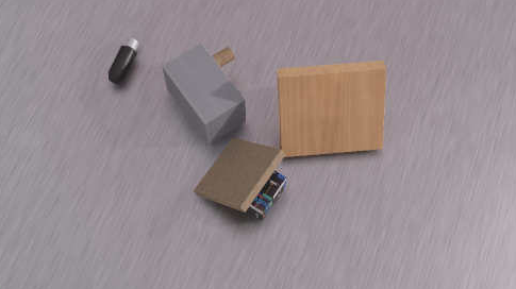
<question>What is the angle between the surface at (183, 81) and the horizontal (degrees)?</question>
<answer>0</answer>
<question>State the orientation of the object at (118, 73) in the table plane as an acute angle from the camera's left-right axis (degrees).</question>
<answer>70</answer>
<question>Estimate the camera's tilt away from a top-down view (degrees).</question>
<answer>23</answer>
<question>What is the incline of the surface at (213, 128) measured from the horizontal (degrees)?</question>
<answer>90</answer>
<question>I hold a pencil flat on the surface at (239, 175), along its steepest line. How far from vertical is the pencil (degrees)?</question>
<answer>52</answer>
